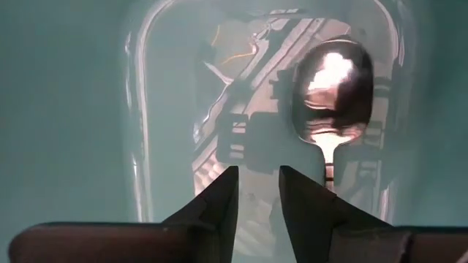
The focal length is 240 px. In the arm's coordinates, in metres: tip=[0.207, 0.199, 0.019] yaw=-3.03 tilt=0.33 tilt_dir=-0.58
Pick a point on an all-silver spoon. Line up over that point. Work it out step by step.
All-silver spoon: pixel (333, 98)
Going straight down, the gripper lands at: (264, 163)
Error right in the image ≈ 0.033 m
Error up in the image ≈ 0.035 m
Image right, in the arm's axes = (cos(yaw), sin(yaw)) = (cos(-3.03), sin(-3.03)) = (-0.994, -0.111)
Image up, in the arm's axes = (-sin(yaw), cos(yaw)) = (0.111, -0.994)
Move = error right · image right + error up · image up = 0.033 · (-0.994, -0.111) + 0.035 · (0.111, -0.994) = (-0.029, -0.038) m
New position = tip + move = (0.207, 0.199) + (-0.029, -0.038) = (0.178, 0.161) m
Distance to move = √((-0.029)² + (-0.038)²) = 0.048 m
Lined up before the move (within 0.02 m)? 0.048 ≥ 0.02, so no
